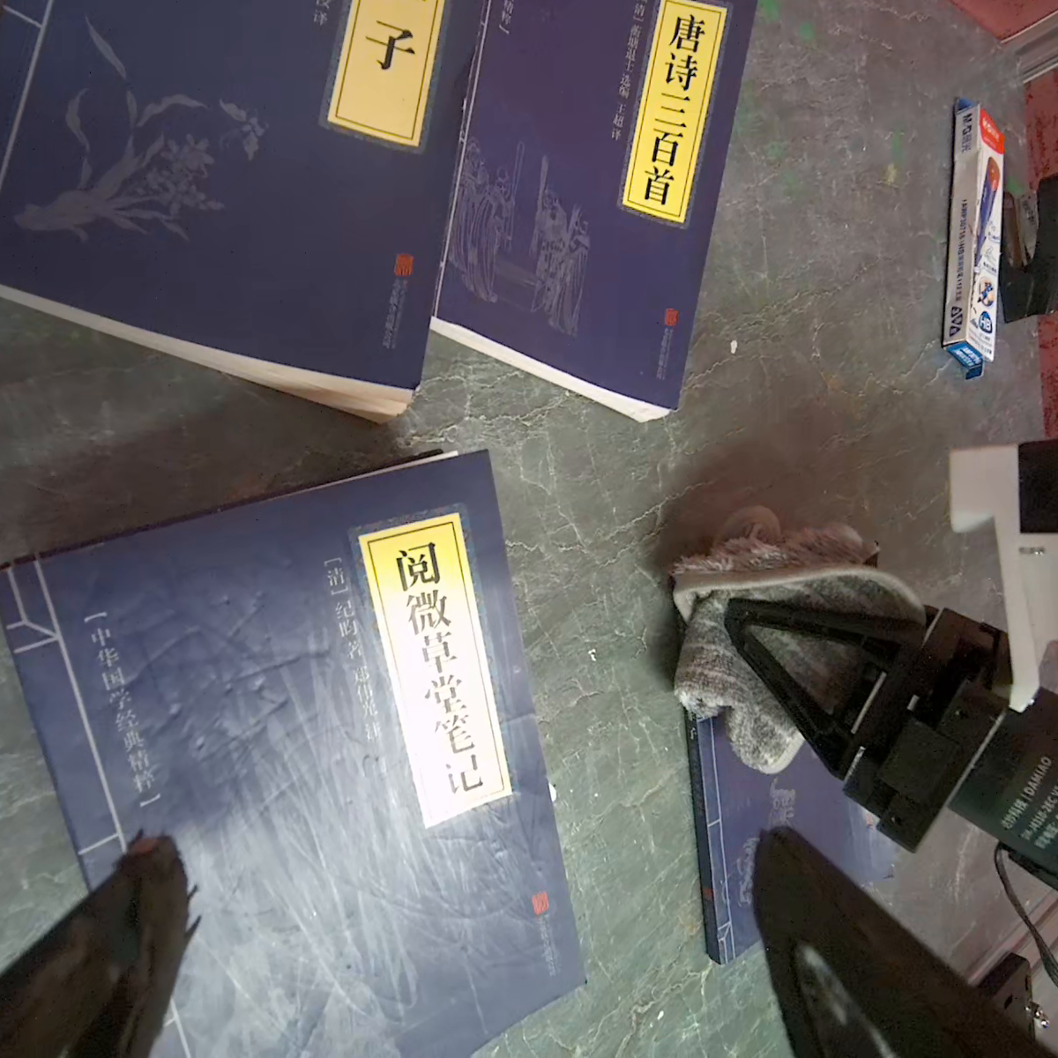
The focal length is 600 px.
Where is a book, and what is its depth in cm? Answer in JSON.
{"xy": [275, 685], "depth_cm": 16.6}
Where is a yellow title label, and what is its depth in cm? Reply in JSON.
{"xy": [416, 556], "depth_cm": 17.6}
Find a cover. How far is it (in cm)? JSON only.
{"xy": [204, 170], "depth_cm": 17.9}
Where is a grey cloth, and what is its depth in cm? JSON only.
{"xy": [809, 570], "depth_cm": 25.7}
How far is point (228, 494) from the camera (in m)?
0.194
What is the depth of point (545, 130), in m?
0.252
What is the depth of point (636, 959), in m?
0.277
